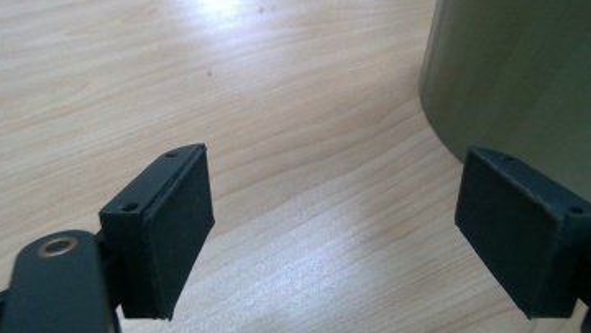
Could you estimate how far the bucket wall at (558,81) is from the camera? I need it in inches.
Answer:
4.9 in
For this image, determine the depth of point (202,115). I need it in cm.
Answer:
21.7 cm
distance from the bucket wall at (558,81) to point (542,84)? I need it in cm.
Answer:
0.6 cm
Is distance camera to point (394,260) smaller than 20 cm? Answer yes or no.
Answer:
yes
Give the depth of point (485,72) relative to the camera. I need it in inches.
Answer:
6.0 in
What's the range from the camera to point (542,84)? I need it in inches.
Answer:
5.1 in
